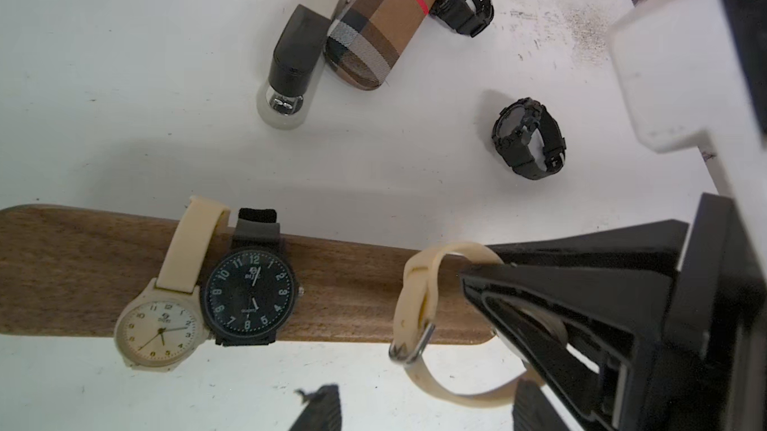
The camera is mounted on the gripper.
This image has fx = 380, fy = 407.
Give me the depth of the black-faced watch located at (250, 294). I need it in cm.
17.4 centimeters
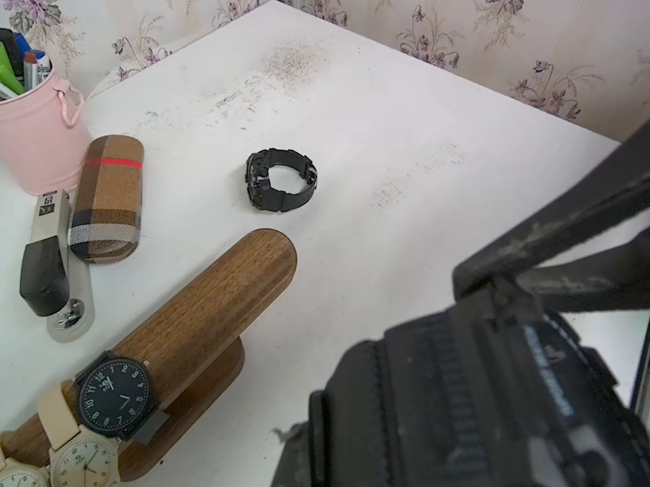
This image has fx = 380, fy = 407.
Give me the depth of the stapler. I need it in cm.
31.1 centimeters
